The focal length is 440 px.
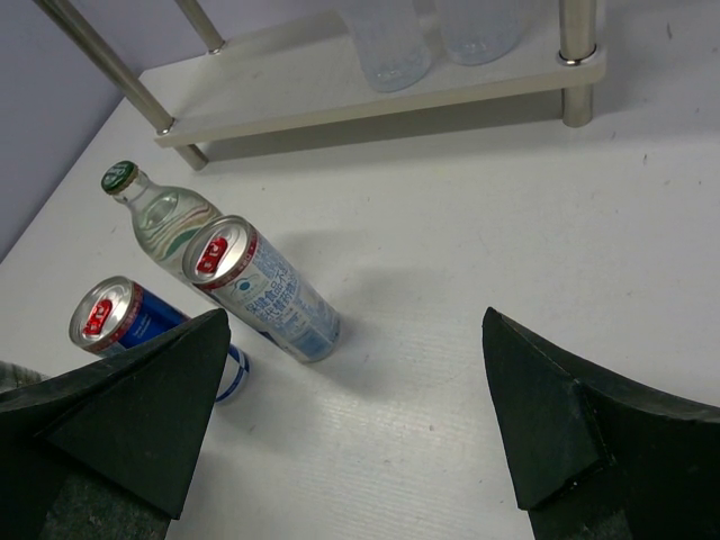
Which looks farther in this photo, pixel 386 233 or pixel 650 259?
pixel 386 233

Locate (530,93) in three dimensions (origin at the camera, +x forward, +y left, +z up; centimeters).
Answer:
(43.4, -15.8, 17.1)

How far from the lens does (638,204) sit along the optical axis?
0.331 meters

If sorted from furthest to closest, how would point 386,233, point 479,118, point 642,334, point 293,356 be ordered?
point 479,118 > point 386,233 > point 293,356 > point 642,334

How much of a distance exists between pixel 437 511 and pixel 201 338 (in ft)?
0.706

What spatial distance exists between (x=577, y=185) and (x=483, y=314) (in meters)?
0.136

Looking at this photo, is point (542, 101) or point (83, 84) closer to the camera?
point (542, 101)

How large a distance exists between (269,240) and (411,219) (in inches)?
6.06

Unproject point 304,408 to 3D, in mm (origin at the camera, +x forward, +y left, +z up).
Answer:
(344, 51, -110)

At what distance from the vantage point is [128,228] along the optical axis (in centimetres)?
57.8

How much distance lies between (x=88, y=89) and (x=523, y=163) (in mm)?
788

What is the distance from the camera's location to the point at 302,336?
1.081 ft

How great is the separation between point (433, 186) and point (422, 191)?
0.038 ft

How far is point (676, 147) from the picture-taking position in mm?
344

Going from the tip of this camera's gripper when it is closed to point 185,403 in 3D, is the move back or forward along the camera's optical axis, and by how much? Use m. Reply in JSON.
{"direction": "back", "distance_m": 0.034}

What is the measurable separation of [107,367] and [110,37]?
3.132ft

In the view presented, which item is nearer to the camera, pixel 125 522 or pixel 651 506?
pixel 651 506

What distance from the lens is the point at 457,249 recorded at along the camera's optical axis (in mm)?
370

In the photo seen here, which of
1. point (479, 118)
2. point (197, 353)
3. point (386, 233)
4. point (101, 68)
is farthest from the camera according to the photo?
point (101, 68)

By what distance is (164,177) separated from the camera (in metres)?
0.615

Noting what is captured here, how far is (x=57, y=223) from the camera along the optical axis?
66.2cm

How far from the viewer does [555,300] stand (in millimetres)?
316

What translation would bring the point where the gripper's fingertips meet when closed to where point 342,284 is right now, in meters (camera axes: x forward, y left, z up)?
(0.247, 0.019, 0.004)

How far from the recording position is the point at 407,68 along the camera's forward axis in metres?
0.393

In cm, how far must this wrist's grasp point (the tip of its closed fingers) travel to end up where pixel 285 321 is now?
16.9

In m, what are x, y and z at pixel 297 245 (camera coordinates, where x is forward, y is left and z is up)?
(0.443, 0.072, 0.022)

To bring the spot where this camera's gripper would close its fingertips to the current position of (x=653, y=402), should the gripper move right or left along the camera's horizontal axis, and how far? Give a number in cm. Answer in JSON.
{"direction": "right", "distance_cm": 5.3}
